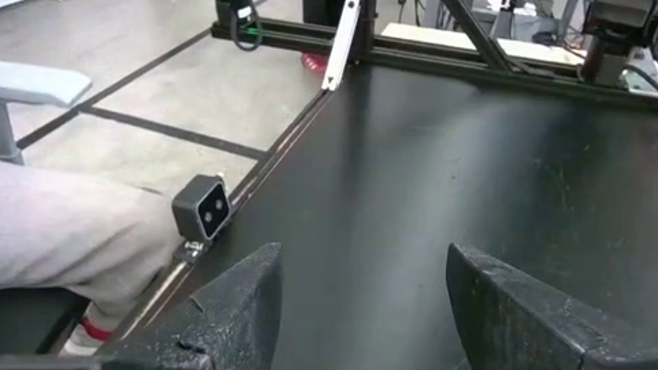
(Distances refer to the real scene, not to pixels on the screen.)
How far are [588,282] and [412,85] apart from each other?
374mm

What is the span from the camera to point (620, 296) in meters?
0.360

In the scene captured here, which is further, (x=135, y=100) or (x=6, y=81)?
(x=135, y=100)

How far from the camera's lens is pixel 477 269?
0.292 feet

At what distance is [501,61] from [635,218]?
12.26 inches

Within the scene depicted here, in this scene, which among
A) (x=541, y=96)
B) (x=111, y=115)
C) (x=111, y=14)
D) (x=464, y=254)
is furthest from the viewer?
(x=111, y=14)

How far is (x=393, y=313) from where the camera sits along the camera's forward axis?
35.1 cm

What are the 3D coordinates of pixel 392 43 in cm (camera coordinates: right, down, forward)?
(10.7, -23.6, 74.3)

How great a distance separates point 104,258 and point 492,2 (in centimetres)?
268.8

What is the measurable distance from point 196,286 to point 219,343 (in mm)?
333

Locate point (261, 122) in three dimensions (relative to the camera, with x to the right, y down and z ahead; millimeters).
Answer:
(-320, -298, 2115)

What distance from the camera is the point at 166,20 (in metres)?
3.176

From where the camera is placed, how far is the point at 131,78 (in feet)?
8.144

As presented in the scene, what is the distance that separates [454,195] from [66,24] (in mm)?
3517

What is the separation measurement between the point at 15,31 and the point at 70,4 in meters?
0.558

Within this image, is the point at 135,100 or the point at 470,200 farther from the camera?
the point at 135,100

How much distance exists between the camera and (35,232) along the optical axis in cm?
66.8

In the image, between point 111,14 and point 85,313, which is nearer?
point 85,313

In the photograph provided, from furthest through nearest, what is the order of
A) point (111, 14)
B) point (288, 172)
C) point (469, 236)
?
1. point (111, 14)
2. point (288, 172)
3. point (469, 236)

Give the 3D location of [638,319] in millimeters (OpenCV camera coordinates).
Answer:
(246, 107, 343)

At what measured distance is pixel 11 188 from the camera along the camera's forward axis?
69.1cm

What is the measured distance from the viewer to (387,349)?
0.328 m

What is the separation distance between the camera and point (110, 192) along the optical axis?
0.721 m
